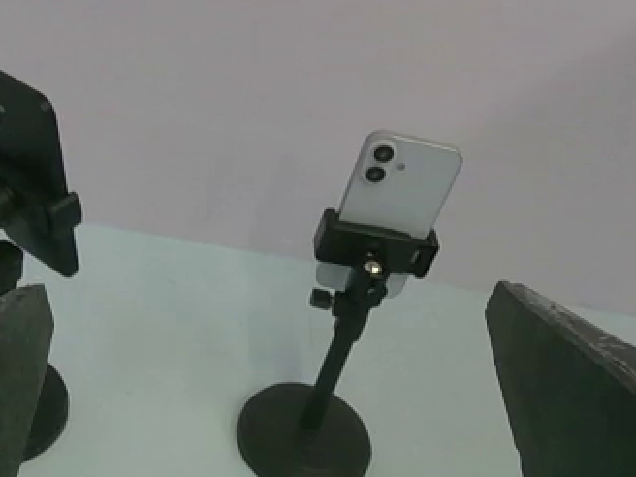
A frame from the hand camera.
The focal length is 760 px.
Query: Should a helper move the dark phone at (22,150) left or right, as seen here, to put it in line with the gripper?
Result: Right
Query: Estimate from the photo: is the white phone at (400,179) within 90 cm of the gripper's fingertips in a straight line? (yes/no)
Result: Yes
